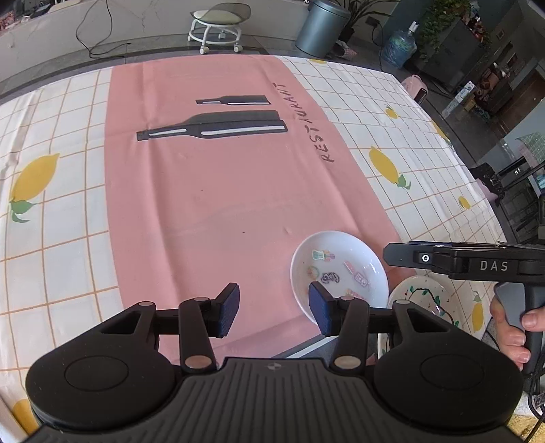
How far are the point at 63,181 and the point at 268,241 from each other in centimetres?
21.2

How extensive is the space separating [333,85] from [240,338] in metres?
0.437

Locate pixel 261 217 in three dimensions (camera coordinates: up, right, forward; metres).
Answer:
(0.009, -0.011, 0.234)

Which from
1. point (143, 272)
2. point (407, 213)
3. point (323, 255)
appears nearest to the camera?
point (143, 272)

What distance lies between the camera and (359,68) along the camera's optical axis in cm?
50.5

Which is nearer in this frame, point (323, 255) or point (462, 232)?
point (323, 255)

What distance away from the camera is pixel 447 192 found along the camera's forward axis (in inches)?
14.97

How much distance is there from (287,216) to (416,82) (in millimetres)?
1730

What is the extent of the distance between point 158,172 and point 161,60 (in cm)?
23.3

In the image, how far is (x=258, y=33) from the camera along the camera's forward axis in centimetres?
127.8

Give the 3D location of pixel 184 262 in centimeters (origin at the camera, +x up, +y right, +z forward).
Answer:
(-2.8, -7.1, 19.3)

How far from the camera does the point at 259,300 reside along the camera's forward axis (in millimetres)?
199

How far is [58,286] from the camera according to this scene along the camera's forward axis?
0.146m

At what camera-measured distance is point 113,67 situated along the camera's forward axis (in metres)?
0.272

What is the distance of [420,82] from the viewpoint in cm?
129.3

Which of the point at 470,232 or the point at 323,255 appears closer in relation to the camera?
the point at 323,255

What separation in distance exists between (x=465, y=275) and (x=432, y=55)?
9.511 ft

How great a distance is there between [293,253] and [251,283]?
0.049 meters

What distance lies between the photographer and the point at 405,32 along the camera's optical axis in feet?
5.445

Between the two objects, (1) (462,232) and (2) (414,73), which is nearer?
(1) (462,232)

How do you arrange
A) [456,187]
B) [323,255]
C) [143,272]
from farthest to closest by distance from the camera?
[456,187], [323,255], [143,272]

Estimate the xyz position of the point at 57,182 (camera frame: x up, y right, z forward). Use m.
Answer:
(0.044, -0.210, 0.179)

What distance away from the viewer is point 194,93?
285 mm
